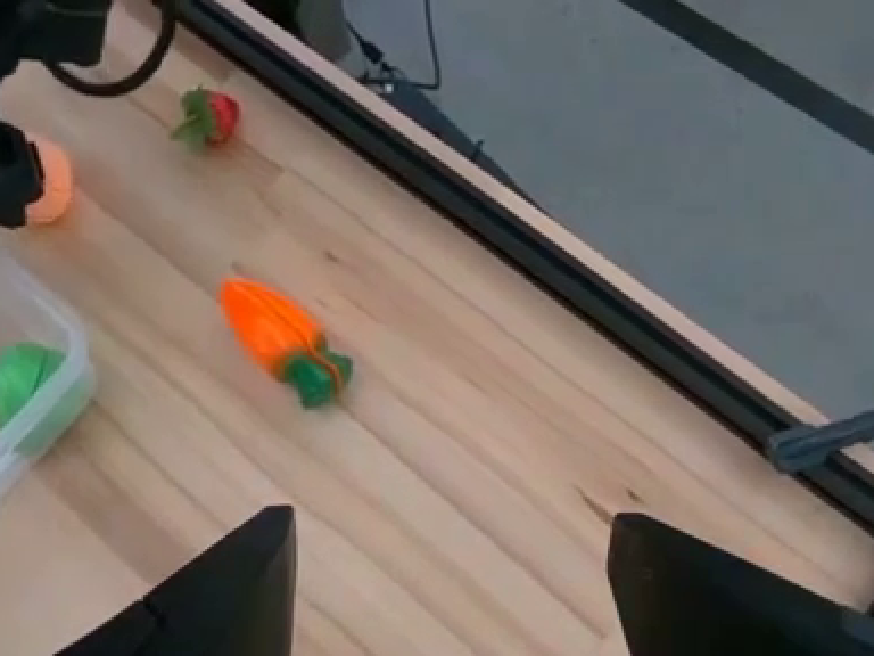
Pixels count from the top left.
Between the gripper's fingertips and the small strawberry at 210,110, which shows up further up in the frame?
The small strawberry at 210,110 is further up in the frame.
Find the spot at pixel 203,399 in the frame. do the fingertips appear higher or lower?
In the frame, the fingertips appear lower than the spot at pixel 203,399.
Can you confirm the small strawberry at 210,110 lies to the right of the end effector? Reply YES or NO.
NO.
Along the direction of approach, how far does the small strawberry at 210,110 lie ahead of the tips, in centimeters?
Along the gripper's pointing direction, the small strawberry at 210,110 lies ahead of the fingertips by 39.8 cm.
